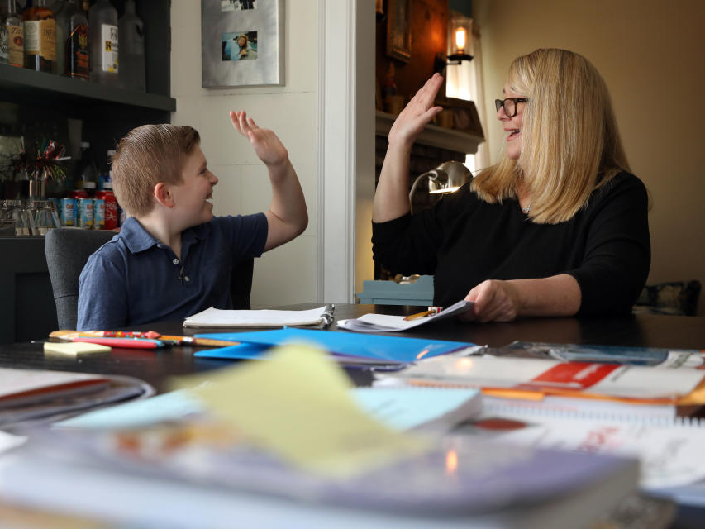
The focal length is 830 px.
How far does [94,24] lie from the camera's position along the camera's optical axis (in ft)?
9.32

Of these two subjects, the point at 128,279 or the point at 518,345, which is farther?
the point at 128,279

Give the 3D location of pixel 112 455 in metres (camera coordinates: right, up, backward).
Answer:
(-0.08, -0.06, -0.28)

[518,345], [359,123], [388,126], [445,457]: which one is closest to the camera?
[445,457]

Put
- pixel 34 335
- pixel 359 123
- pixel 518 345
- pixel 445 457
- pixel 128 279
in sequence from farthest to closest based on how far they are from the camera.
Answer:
pixel 359 123
pixel 34 335
pixel 128 279
pixel 518 345
pixel 445 457

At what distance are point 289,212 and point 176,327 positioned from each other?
3.26 ft

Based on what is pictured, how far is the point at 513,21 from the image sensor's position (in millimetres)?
6471

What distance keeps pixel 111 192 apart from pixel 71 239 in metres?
1.16

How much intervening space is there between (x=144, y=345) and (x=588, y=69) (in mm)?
1340

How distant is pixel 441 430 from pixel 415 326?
0.73 m

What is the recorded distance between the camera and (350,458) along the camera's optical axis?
10.7 inches

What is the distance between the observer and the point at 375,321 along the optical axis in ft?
3.97

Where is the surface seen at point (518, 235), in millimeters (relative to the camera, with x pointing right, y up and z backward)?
(375, 66, -1861)

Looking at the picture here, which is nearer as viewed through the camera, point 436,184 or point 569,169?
point 569,169

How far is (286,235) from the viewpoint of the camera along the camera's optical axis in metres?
2.20

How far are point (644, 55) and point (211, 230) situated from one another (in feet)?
16.1

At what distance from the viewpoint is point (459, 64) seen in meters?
5.91

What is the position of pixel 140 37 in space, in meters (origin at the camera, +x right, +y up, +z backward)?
(-0.77, 0.83, -3.02)

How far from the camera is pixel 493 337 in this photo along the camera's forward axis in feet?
3.55

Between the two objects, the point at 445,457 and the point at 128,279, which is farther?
the point at 128,279

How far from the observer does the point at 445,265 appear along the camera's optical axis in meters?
1.92

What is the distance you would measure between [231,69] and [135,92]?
0.34 m

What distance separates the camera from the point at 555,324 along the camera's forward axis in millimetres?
1295
